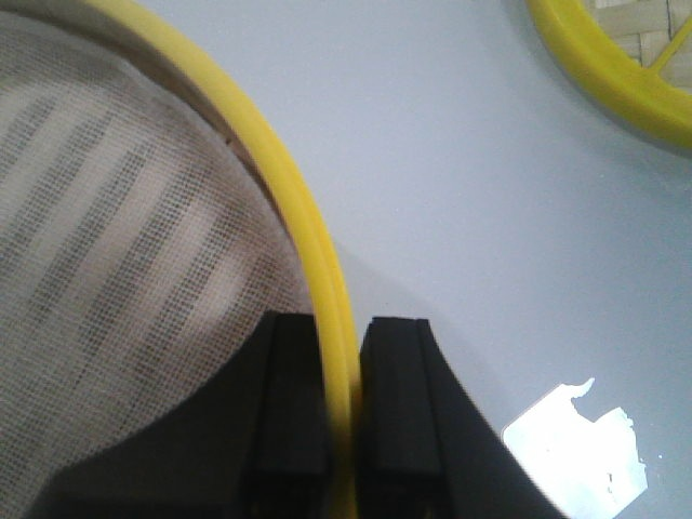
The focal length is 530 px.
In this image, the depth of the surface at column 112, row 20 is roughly 11.3 cm.
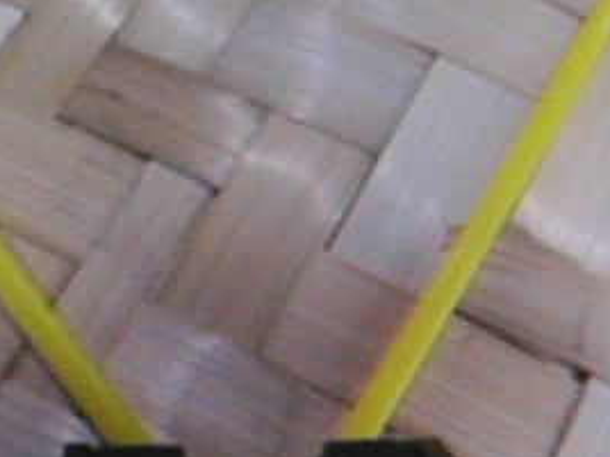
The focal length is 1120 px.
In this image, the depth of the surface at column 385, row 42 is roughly 15.9 cm.
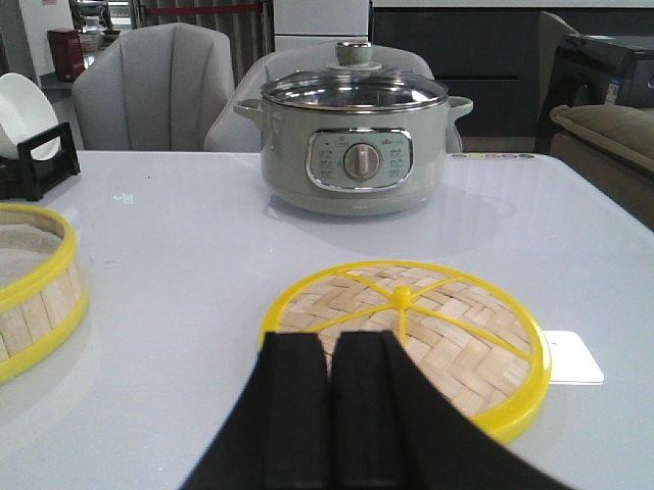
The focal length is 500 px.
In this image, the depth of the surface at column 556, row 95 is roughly 209.1 cm.
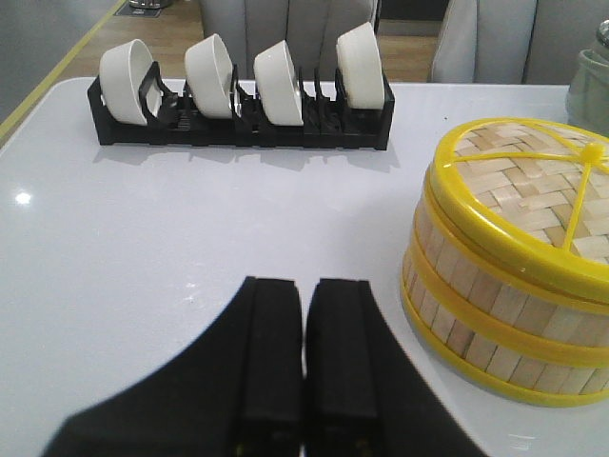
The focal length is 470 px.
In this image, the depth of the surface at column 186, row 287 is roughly 45.4 cm.
